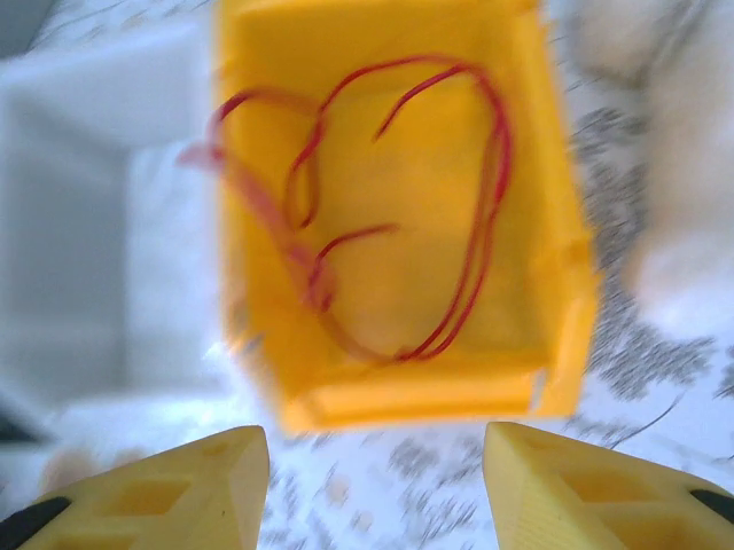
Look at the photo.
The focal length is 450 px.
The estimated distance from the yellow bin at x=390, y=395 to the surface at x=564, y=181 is 10.2 centimetres.
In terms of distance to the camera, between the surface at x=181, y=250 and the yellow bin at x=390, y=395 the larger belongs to the surface at x=181, y=250.
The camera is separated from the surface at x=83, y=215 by 24.1 centimetres.
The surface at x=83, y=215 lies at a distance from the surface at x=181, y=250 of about 5.3 centimetres.
